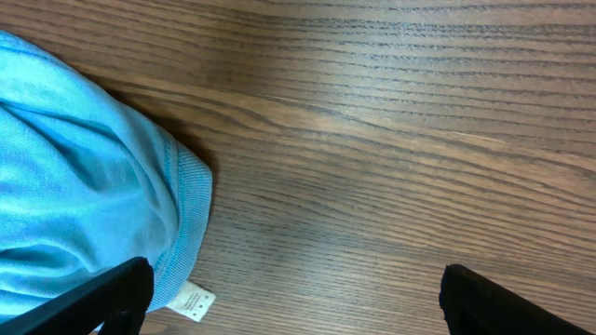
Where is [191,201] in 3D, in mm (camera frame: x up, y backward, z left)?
(-18, -169, 60)

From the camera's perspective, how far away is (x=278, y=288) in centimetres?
19.9

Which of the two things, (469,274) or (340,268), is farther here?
(340,268)

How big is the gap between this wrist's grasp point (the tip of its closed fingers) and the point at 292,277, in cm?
10.8

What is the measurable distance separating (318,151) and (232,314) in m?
0.127

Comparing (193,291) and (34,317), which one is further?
(193,291)

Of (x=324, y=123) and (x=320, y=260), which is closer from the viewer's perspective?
(x=324, y=123)

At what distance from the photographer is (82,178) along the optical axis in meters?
0.159

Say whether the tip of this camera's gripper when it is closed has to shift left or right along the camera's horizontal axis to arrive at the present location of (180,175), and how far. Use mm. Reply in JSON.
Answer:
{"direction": "left", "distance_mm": 62}

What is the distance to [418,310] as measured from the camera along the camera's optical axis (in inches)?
8.01

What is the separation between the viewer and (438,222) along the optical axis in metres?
0.184

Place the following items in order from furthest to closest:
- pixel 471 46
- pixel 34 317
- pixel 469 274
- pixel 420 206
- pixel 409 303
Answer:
pixel 409 303 > pixel 420 206 > pixel 471 46 > pixel 469 274 > pixel 34 317

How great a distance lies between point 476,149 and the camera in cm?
17.1

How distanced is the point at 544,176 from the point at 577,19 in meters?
0.084

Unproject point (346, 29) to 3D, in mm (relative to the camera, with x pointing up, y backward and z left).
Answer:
(71, -153, -25)

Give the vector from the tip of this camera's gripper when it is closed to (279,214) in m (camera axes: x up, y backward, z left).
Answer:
(0.006, -0.088, 0.010)

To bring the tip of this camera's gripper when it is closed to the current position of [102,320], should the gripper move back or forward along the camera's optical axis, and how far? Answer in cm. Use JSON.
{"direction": "back", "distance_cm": 2.3}

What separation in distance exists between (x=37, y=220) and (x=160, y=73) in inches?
4.37

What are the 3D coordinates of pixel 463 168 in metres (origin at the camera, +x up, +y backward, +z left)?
(0.000, -0.174, -0.095)

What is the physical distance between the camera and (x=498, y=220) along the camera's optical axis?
0.603 ft

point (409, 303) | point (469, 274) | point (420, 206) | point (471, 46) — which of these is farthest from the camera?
point (409, 303)

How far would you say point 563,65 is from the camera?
15.8 cm

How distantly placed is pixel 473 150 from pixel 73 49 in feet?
0.734

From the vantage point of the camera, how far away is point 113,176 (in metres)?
0.167

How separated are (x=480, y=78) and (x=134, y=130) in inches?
7.15

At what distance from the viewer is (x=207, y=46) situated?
15.6 centimetres

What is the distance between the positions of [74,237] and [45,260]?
0.079 ft
